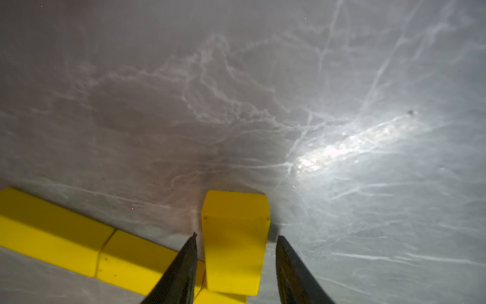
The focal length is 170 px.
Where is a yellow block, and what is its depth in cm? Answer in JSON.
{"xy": [235, 244], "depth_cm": 8.3}
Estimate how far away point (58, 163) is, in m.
0.085
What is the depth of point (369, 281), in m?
0.111
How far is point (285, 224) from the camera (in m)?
0.093
